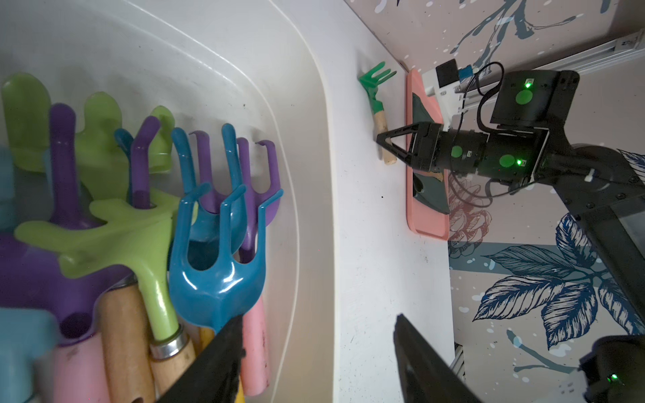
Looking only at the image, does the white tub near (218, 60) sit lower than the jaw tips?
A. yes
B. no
B
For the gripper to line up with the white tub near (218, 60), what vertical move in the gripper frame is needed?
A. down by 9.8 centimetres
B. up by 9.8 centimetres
B
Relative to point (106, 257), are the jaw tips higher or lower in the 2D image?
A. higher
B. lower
B
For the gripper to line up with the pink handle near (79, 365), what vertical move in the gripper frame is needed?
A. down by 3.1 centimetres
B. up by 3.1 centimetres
A
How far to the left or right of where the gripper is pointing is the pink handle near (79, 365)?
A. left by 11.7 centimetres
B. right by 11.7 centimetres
A
